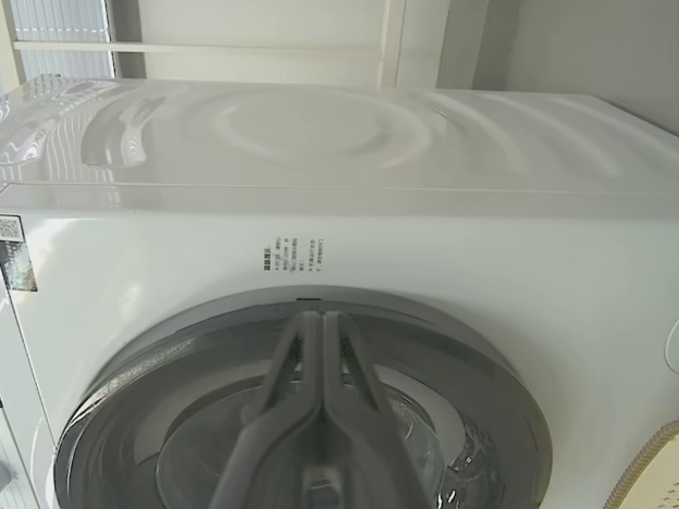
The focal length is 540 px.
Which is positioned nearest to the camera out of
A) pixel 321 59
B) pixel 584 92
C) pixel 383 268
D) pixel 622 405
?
pixel 383 268

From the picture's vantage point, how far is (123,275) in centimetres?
41.2

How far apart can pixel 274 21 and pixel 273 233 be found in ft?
3.264

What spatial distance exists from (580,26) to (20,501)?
1.053m

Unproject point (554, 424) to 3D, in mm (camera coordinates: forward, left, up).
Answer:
(521, -209, -167)

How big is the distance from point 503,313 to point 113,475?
381 mm

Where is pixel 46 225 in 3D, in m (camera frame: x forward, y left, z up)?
(0.392, 0.223, 0.022)

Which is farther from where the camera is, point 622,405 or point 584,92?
point 584,92

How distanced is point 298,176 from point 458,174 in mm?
145

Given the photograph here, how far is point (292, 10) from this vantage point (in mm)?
1248

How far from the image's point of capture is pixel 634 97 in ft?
2.536

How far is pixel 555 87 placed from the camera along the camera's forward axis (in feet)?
3.236

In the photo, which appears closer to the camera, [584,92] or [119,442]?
[119,442]

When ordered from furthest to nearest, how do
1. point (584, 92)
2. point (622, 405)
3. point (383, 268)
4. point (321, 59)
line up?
point (321, 59) > point (584, 92) > point (622, 405) > point (383, 268)

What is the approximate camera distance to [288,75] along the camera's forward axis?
4.294 ft

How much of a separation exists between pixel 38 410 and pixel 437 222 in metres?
0.392

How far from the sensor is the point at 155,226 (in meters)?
0.400

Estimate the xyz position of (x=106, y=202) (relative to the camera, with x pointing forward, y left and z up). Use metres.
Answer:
(0.404, 0.181, 0.040)

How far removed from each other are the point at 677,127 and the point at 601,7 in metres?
0.288

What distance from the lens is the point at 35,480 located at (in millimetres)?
502

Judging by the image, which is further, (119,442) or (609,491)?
(609,491)

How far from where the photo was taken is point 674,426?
1.630ft

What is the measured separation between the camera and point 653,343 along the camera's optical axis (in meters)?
0.488
